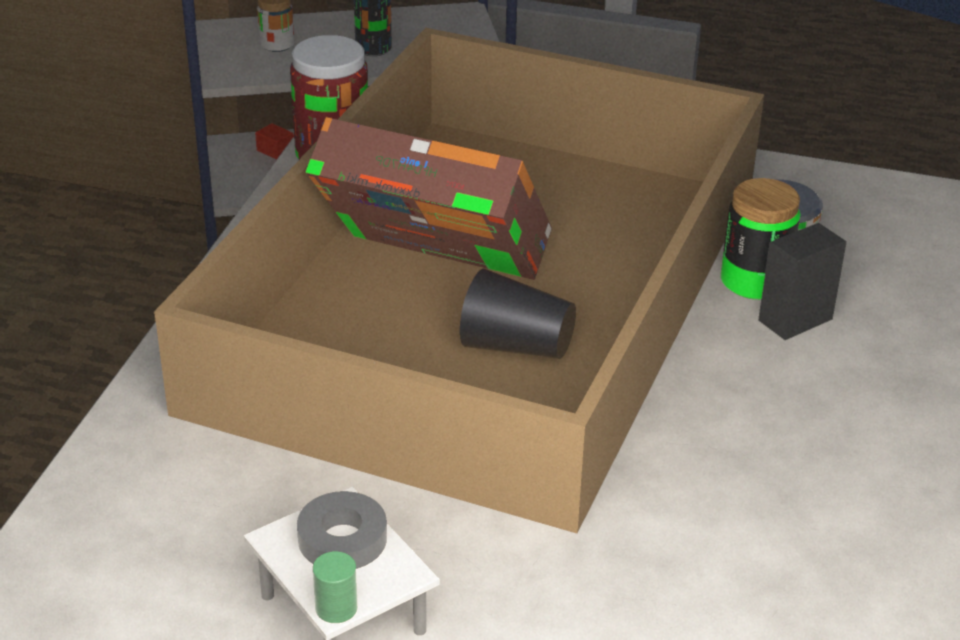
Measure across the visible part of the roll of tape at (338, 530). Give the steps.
Real span ≈ 6.9 cm
Edge pixels: (297, 530), (386, 530)
Apparent span = 386 - 297 = 89 px
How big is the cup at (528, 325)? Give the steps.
Real span ≈ 10.7 cm
Edge pixels: (464, 304), (570, 339)
Apparent span = √((570 - 464)² + (339 - 304)²) = 112 px
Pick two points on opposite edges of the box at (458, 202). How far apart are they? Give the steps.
Real span ≈ 25.8 cm
Edge pixels: (307, 166), (550, 225)
Apparent span = √((550 - 307)² + (225 - 166)²) = 250 px
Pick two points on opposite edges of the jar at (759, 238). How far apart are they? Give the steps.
Real span ≈ 12.2 cm
Edge pixels: (750, 298), (770, 179)
Apparent span = √((770 - 750)² + (298 - 179)²) = 121 px
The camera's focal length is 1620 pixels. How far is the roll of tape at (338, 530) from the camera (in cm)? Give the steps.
Distance = focal length × real span / apparent span = 1620 × 6.9 / 89 = 125.6 cm
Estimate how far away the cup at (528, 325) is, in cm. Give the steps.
Distance = focal length × real span / apparent span = 1620 × 10.7 / 112 = 154.8 cm
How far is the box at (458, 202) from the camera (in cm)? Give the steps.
Distance = focal length × real span / apparent span = 1620 × 25.8 / 250 = 167.2 cm
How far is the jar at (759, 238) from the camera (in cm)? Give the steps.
Distance = focal length × real span / apparent span = 1620 × 12.2 / 121 = 163.3 cm
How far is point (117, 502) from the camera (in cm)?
140.6
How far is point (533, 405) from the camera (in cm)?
133.2
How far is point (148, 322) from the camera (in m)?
3.099
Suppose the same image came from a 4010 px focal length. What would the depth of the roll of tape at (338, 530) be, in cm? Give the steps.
Distance = focal length × real span / apparent span = 4010 × 6.9 / 89 = 310.9 cm
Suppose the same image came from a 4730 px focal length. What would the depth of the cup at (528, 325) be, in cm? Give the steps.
Distance = focal length × real span / apparent span = 4730 × 10.7 / 112 = 451.9 cm
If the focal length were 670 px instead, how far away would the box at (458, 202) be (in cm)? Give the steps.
Distance = focal length × real span / apparent span = 670 × 25.8 / 250 = 69.1 cm
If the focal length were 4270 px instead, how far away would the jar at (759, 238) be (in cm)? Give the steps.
Distance = focal length × real span / apparent span = 4270 × 12.2 / 121 = 430.5 cm
